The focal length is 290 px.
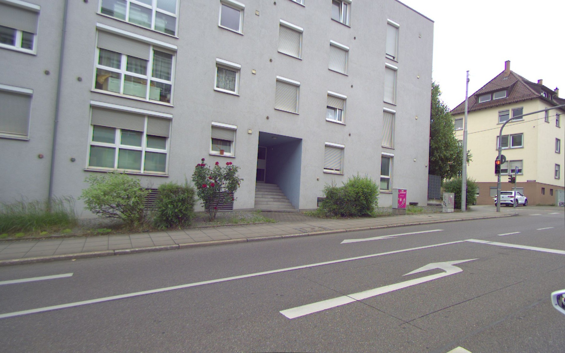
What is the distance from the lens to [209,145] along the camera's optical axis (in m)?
12.8

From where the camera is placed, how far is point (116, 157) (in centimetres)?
1098

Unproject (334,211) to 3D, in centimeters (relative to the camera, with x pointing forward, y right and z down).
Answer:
(1345, 231, 145)

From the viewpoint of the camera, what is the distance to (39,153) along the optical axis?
31.7 ft

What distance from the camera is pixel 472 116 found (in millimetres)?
36553

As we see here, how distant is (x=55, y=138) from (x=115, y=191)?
11.7 ft

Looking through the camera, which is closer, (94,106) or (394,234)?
(394,234)

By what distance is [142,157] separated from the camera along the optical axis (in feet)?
37.3

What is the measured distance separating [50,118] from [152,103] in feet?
10.7

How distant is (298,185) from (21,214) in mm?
10593

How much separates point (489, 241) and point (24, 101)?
14.7 m

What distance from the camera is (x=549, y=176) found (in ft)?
109

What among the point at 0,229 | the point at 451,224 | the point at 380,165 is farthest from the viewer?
the point at 380,165

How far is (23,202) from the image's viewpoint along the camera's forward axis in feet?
28.0

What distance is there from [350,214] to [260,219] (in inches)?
174

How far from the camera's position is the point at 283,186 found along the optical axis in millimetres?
16150

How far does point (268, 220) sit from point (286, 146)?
6.24 meters

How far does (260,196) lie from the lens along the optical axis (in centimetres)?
1483

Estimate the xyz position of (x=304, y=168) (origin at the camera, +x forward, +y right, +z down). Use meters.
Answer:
(15.08, 1.02, -0.48)

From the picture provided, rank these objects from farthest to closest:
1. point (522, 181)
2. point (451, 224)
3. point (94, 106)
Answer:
point (522, 181) > point (451, 224) > point (94, 106)

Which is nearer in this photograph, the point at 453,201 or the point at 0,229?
the point at 0,229

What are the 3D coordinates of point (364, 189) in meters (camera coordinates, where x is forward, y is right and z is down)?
(13.31, 3.68, 0.47)
